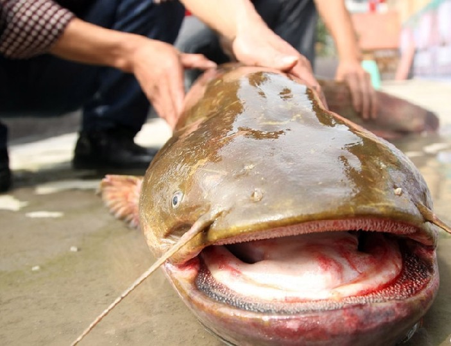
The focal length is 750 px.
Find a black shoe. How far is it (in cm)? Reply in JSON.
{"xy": [110, 151], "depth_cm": 205.4}
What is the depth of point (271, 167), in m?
1.01
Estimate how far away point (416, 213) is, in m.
0.98
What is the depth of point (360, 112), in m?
2.07
